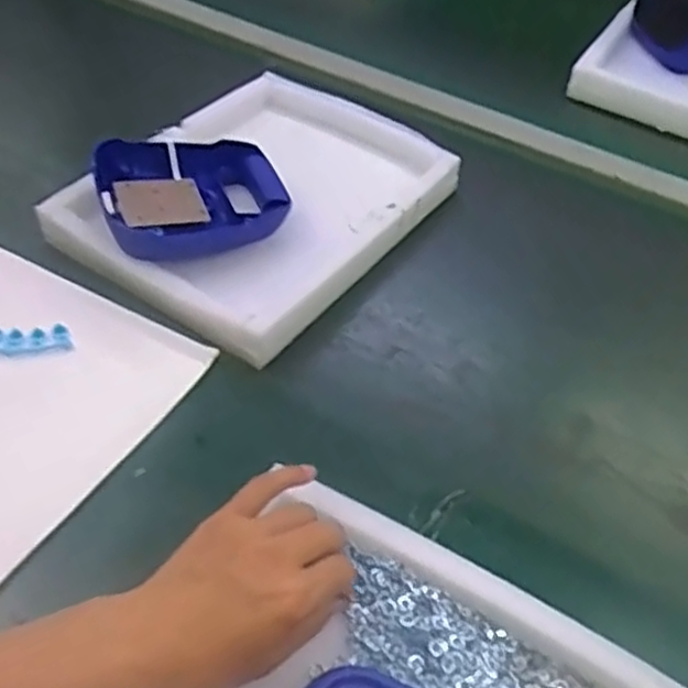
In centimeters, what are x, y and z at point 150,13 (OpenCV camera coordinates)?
(-30.0, -51.4, 124.0)

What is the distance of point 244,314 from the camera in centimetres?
79.0

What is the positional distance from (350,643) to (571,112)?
30.57 inches

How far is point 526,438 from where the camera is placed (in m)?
0.670

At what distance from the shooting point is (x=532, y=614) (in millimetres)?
528

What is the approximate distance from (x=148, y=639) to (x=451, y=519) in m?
0.255

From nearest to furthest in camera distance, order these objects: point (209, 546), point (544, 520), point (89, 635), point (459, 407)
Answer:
point (89, 635)
point (209, 546)
point (544, 520)
point (459, 407)

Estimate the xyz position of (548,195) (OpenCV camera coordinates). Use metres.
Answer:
(0.229, -0.166, 0.855)

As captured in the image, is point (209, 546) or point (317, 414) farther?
point (317, 414)

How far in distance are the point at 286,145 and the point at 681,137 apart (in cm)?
51.3

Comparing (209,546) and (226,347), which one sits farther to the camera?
(226,347)

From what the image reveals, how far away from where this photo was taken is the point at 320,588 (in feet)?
1.545

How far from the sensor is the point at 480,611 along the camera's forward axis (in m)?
0.529

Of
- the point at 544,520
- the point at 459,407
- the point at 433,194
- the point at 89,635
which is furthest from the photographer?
the point at 433,194

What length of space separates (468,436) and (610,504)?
0.129 meters

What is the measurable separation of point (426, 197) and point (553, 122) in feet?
1.026

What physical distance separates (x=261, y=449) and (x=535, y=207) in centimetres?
40.4

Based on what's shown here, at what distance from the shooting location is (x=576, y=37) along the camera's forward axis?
1.319 m

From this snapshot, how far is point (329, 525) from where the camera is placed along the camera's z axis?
0.510m

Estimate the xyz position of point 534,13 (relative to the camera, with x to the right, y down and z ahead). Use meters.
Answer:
(0.329, -0.572, 1.319)

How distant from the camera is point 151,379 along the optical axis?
0.836m

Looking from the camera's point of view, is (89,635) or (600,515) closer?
(89,635)

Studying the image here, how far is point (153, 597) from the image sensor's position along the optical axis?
17.95 inches
